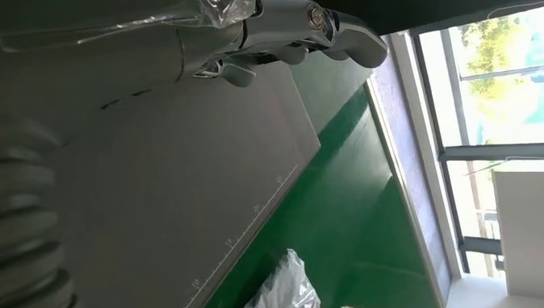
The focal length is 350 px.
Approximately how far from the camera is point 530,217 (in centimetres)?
274.1

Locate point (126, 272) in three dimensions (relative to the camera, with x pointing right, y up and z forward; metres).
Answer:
(-0.107, -0.088, 0.266)

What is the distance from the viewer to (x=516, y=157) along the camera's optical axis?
273.7cm

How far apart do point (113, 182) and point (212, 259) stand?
0.125 m

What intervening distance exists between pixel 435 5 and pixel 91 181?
0.286m

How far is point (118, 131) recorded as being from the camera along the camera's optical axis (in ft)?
0.874

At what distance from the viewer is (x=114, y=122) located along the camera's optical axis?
26.4 cm

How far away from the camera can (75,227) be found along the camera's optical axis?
238 millimetres

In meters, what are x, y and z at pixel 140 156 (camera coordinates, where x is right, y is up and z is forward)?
(-0.102, -0.002, 0.280)

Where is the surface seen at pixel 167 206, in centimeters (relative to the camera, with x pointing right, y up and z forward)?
(-8.6, -4.4, 29.9)

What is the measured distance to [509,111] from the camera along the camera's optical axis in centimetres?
270.1

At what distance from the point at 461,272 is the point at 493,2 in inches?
151.84

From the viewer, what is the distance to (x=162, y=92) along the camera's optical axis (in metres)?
0.299

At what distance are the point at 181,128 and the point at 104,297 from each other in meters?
0.142

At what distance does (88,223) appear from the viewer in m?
0.246

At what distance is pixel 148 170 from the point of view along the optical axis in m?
0.285
